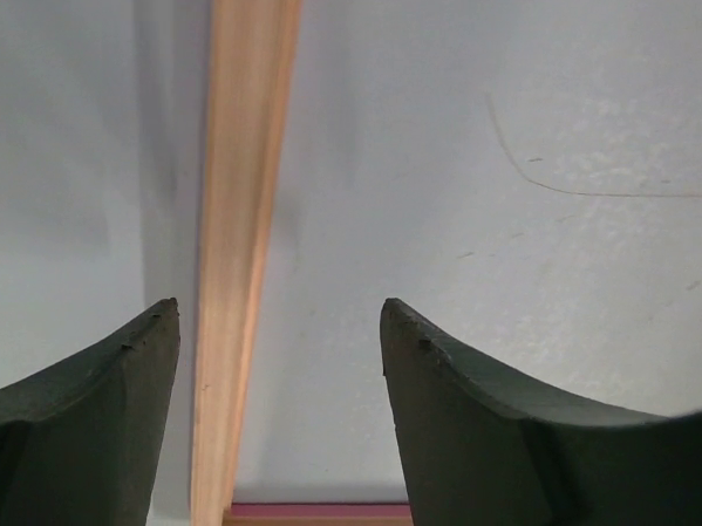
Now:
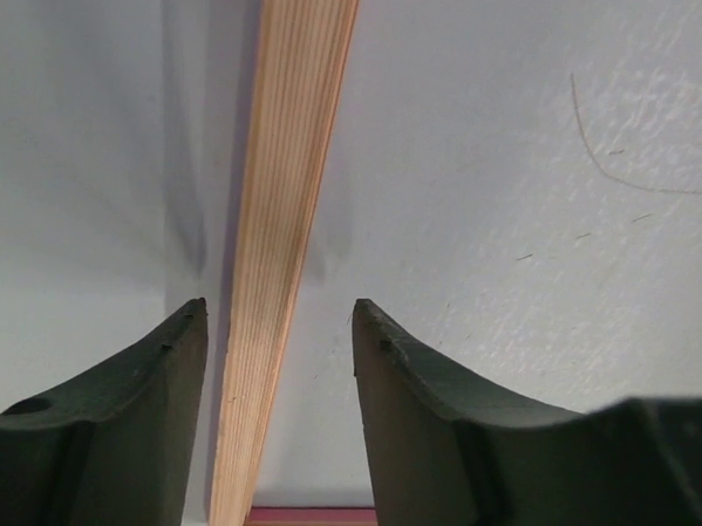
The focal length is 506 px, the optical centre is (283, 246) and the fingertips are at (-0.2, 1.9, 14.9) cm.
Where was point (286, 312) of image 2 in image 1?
[250, 302]
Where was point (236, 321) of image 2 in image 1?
[204, 313]
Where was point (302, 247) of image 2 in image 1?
[260, 245]
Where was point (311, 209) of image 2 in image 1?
[266, 207]
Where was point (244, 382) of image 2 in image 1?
[216, 369]
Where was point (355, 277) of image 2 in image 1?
[315, 272]
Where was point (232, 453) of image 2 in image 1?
[209, 441]
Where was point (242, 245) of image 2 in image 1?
[206, 240]
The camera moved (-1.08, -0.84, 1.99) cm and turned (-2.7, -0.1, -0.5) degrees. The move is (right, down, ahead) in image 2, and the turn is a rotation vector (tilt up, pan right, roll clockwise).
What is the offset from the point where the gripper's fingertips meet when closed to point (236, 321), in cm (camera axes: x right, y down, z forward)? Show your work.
Same point in image 1: (204, 313)
Lens distortion: small
Corrected for the turn = (204, 313) rotated by (2.7, 0.1, 0.5) degrees = (205, 288)
Disparity in y = 288 − 321 = -33 px
Pixels from centre = 288 − 246 = 42 px
Depth = (focal length × move down − pixels from centre × move ahead) / disparity = (506 × (-0.84) − 42 × 1.99) / (-33) = (-425.04 − 83.58) / (-33) = -508.62 / (-33) = 15.4 cm
Right of the camera = (x − centre x) × depth / focal length = (236 − 283) × 15.4 / 506 = -1.4 cm
Down from the camera = (y − centre y) × depth / focal length = (321 − 246) × 15.4 / 506 = 2.3 cm
Offset = (right, down, depth) − fingertips = (-1.4, 2.3, 15.4) − (-0.2, 1.9, 14.9) = (-1.2, 0.4, 0.5) cm
Between the fingers? yes
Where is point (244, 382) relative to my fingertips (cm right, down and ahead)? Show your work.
Same point in image 1: (216, 369)
Lens distortion: small
Corrected for the turn = (216, 369) rotated by (2.7, 0.1, 0.5) degrees = (217, 343)
Disparity in y = 343 − 382 = -39 px
Pixels from centre = 343 − 246 = 97 px
Depth = (focal length × move down − pixels from centre × move ahead) / disparity = (506 × (-0.84) − 97 × 1.99) / (-39) = (-425.04 − 193.03) / (-39) = -618.07 / (-39) = 15.8 cm
Right of the camera = (x − centre x) × depth / focal length = (244 − 283) × 15.8 / 506 = -1.2 cm
Down from the camera = (y − centre y) × depth / focal length = (382 − 246) × 15.8 / 506 = 4.2 cm
Offset = (right, down, depth) − fingertips = (-1.2, 4.2, 15.8) − (-0.2, 1.9, 14.9) = (-1.0, 2.3, 0.9) cm
Between the fingers? no
